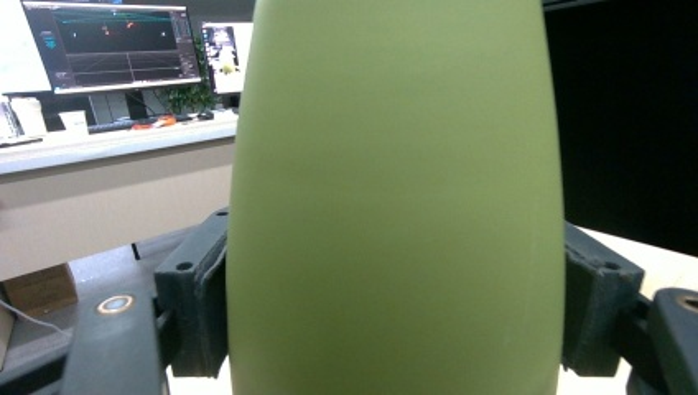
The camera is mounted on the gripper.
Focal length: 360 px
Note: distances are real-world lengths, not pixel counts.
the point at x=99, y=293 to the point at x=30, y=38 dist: 1.12 m.
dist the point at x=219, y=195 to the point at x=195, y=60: 0.71 m.
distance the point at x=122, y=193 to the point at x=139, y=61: 0.66 m.
